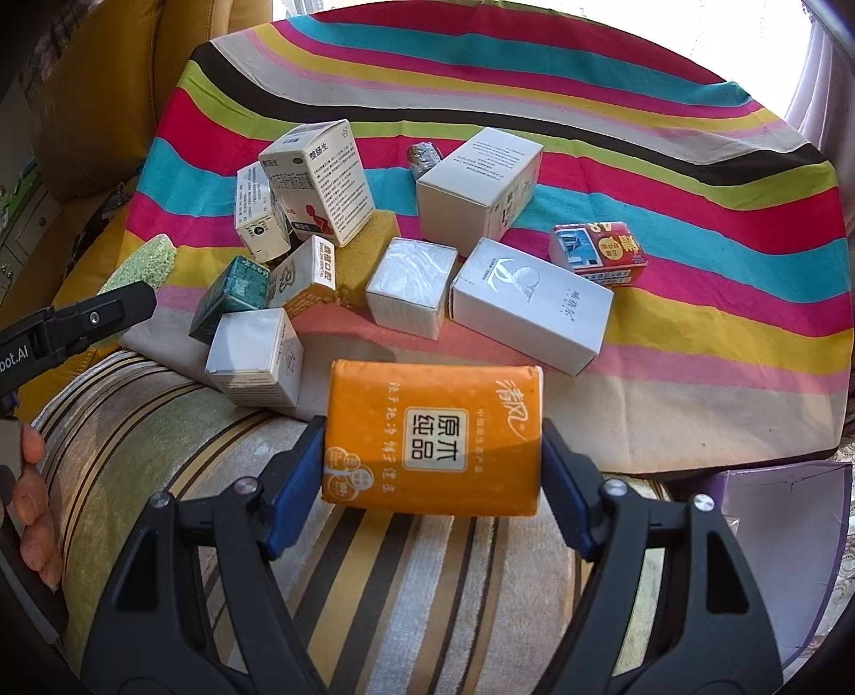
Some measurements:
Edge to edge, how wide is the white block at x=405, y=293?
40 millimeters.
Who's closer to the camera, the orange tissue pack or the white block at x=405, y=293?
The orange tissue pack.
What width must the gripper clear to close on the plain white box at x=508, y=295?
51 millimeters.
